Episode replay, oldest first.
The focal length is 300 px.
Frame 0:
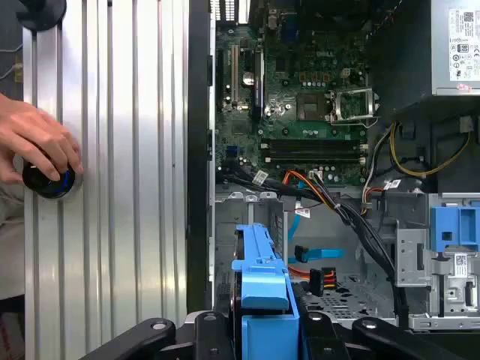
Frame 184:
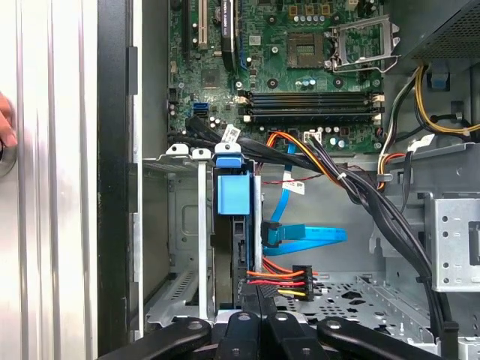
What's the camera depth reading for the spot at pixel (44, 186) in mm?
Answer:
Approximately 367 millimetres.
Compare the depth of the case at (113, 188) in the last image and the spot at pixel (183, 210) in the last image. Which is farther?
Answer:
The spot at pixel (183, 210) in the last image.
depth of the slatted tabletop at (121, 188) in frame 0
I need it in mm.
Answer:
Approximately 468 millimetres.
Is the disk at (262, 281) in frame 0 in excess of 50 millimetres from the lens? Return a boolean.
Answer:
True
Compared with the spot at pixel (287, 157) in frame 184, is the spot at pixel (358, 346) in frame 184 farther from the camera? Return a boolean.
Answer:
False
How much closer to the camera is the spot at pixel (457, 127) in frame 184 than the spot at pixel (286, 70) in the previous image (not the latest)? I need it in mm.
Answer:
117 millimetres.
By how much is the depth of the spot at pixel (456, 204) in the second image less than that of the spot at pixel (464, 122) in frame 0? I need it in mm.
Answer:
200 millimetres.
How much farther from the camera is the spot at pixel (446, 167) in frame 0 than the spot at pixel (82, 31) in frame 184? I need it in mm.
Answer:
59 millimetres.
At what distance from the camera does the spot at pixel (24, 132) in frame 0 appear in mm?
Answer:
Approximately 383 millimetres.
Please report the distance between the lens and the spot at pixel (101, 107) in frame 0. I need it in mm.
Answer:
Approximately 468 millimetres.
